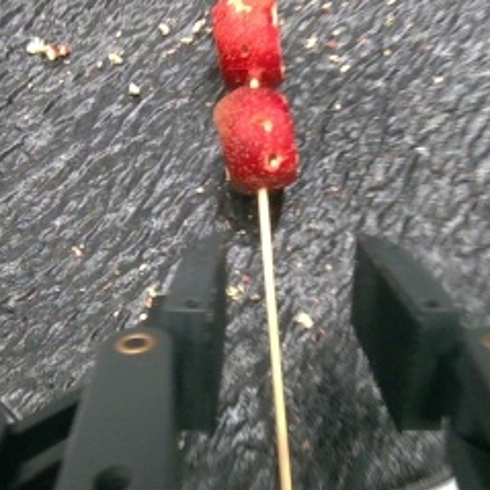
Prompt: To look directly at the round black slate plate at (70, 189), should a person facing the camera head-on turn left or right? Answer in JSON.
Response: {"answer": "right"}

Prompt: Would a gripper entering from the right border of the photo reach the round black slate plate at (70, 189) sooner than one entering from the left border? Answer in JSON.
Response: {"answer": "no"}

